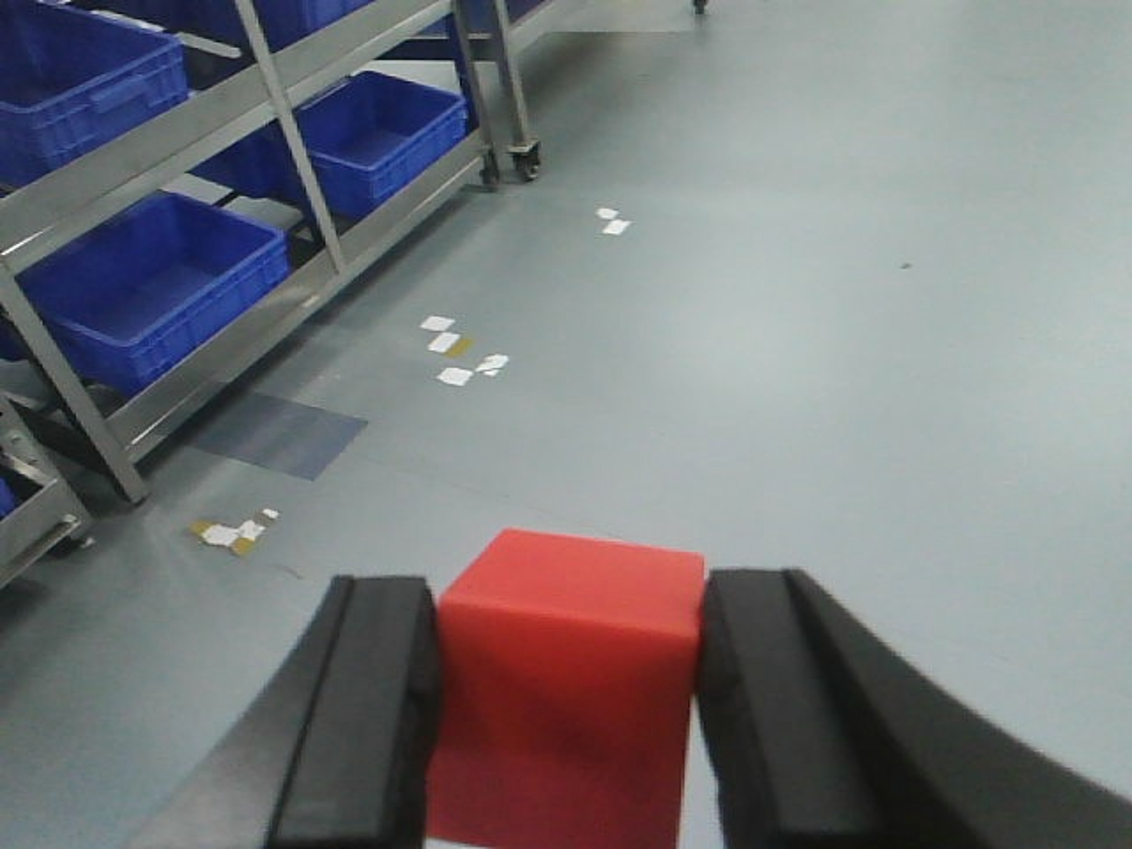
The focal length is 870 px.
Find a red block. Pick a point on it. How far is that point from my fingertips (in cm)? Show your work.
Where the fingertips would meet: pixel (567, 617), depth: about 12.0 cm
Red block: pixel (561, 708), depth: about 10.5 cm
Ahead = object depth - fingertip depth = 10.5 - 12.0 = -1.5 cm
Right of the fingertips: about -0.1 cm
Down from the fingertips: about 0.7 cm
Total distance = sqrt(ahead^2 + right^2 + down^2) = sqrt((-1.5)^2 + (-0.1)^2 + 0.7^2) = 1.7 cm
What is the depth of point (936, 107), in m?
2.82
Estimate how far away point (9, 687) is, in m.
1.24
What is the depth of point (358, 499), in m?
1.42
